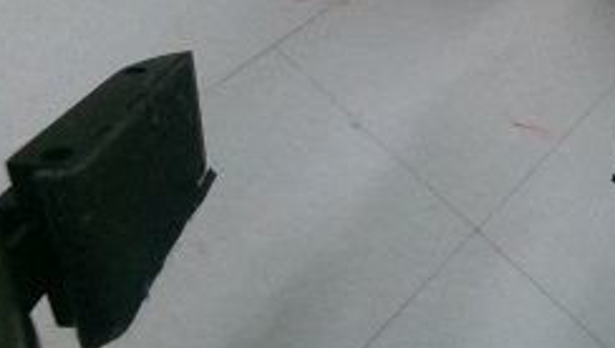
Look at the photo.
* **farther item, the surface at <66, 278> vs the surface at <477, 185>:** the surface at <477, 185>
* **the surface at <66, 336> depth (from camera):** 150 millimetres
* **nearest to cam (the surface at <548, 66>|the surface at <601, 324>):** the surface at <601, 324>
